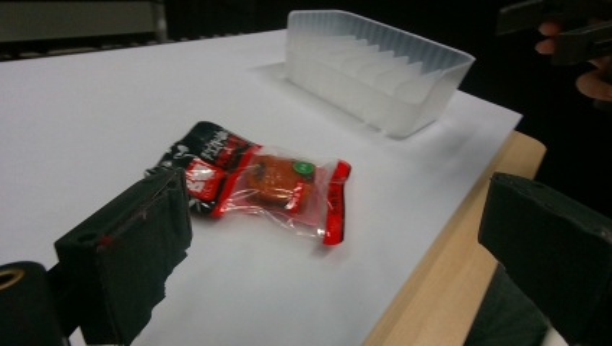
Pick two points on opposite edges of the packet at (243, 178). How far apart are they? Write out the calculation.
Real size ≈ 15.2 cm
Edge pixels: (164, 155), (344, 208)
Size in the image = sqrt((344 - 164)^2 + (208 - 155)^2) = 188 px
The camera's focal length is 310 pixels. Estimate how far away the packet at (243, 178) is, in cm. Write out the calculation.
Distance = focal length * real size / size in the image = 310 * 15.2 / 188 = 25.1 cm
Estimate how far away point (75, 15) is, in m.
1.432
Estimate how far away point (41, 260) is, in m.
0.191
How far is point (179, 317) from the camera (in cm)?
17.8
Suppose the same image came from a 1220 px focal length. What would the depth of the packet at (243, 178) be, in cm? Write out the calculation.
Distance = focal length * real size / size in the image = 1220 * 15.2 / 188 = 98.6 cm
